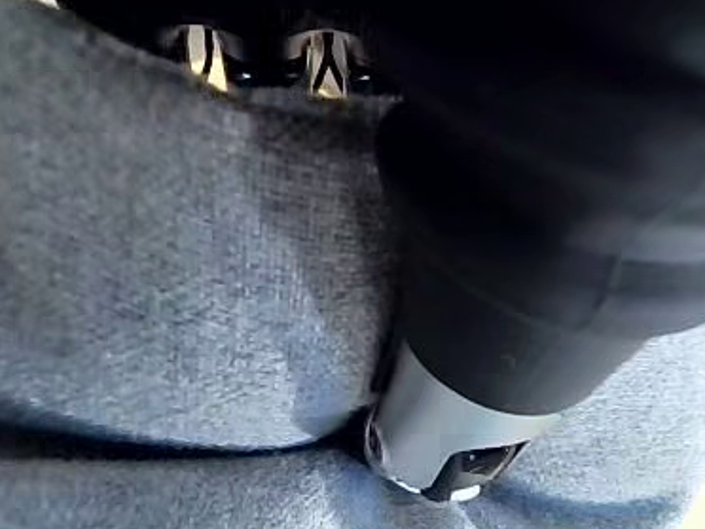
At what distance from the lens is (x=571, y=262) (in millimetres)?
68

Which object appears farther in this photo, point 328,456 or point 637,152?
point 328,456

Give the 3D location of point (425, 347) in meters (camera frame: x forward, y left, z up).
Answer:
(0.075, -0.010, -0.011)

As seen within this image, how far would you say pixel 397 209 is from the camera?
2.92 inches

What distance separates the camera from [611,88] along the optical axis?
0.05m

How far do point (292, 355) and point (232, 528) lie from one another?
0.03 m

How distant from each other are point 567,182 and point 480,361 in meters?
0.03

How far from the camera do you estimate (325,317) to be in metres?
0.08

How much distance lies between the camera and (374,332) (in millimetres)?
77

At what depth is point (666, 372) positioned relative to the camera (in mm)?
87

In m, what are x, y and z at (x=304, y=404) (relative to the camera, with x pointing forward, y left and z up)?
(0.081, 0.007, -0.020)

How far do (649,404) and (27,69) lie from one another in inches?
4.09

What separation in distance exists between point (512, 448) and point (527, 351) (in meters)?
0.02

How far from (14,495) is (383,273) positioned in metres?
0.06

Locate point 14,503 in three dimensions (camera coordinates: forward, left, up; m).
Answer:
(0.083, 0.048, -0.034)

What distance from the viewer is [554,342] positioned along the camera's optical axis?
0.233 feet

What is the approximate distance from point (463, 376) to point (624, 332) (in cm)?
2.1

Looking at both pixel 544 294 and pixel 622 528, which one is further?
pixel 622 528

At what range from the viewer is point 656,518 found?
3.97 inches

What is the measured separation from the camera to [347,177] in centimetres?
7.9
